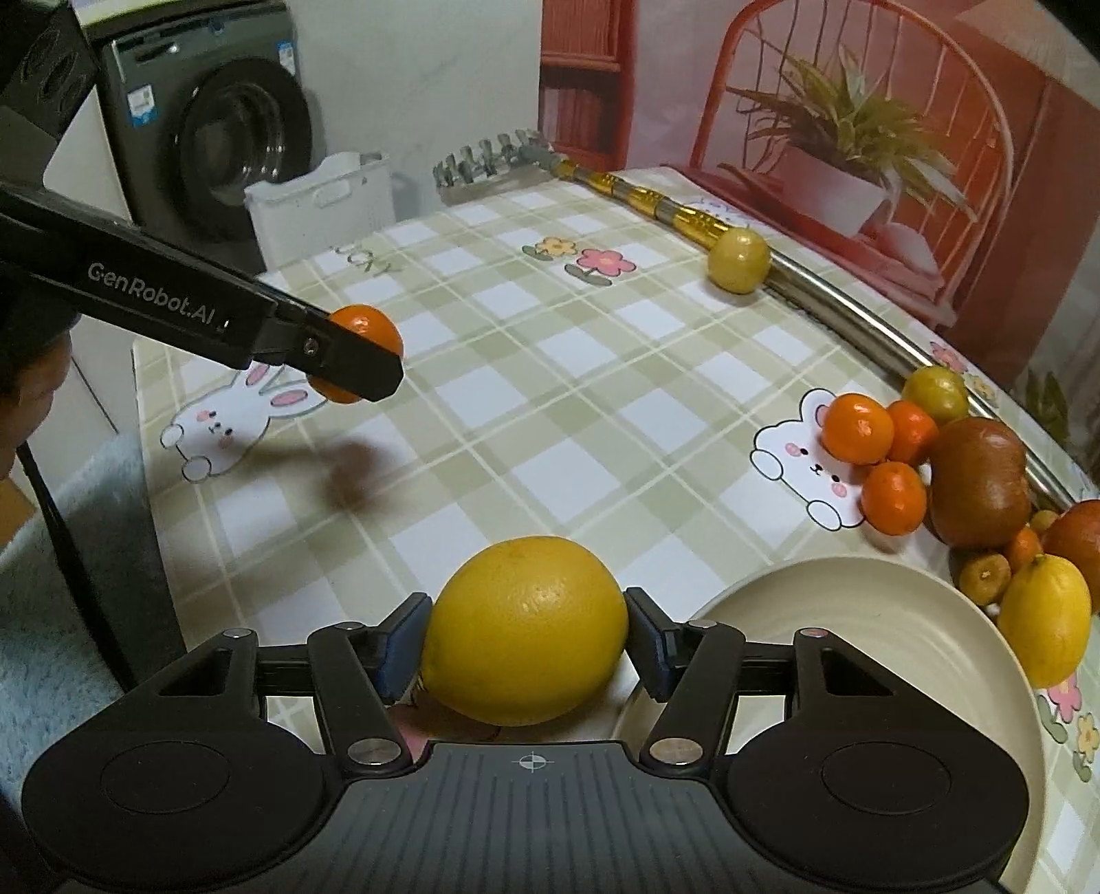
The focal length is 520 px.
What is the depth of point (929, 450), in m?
0.218
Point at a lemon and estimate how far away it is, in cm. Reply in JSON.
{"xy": [524, 628], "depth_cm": 11.8}
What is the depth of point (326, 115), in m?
1.145
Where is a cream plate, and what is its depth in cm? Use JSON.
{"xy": [859, 619], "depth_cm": 17.7}
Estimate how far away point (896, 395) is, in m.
0.289
